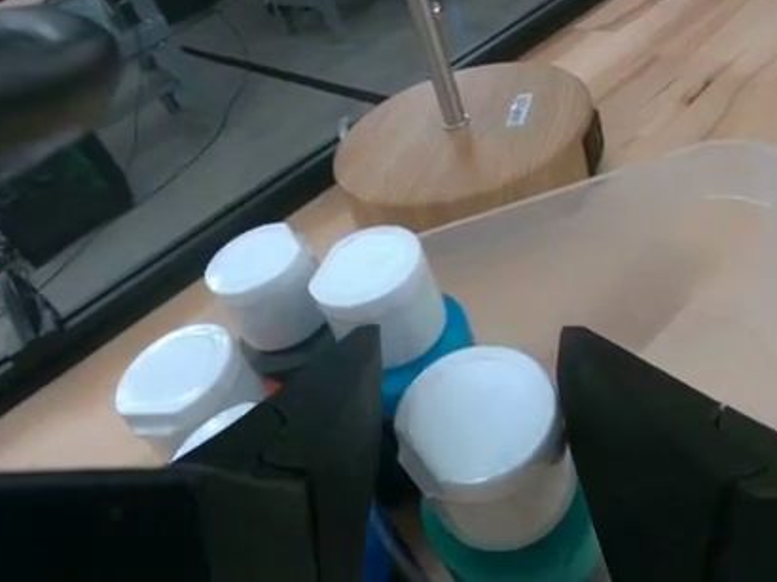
Input: my fingertips and the teal bottle at column 482, row 450, less than 0.32 inches apart? Return a boolean.
Output: False
